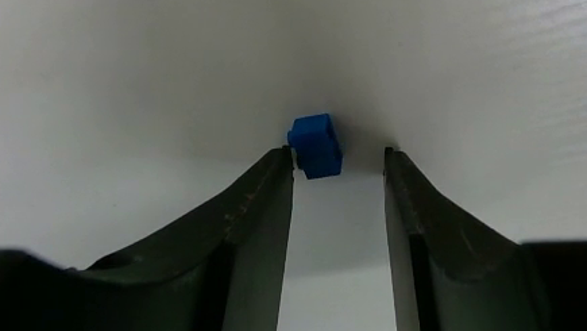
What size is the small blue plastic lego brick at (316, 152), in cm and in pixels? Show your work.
Actual size ≈ 1.8 cm
Edge pixels: (304, 116), (325, 176)
Size in the image = √((325 − 304)² + (176 − 116)²) = 64 px
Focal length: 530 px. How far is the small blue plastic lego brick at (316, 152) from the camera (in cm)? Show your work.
Depth = focal length × actual size / size in the image = 530 × 1.8 / 64 = 14.9 cm
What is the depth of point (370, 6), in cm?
12.7
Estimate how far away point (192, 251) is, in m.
0.077
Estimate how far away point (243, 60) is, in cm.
13.6
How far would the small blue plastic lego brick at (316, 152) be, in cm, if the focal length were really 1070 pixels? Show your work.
Depth = focal length × actual size / size in the image = 1070 × 1.8 / 64 = 30.1 cm
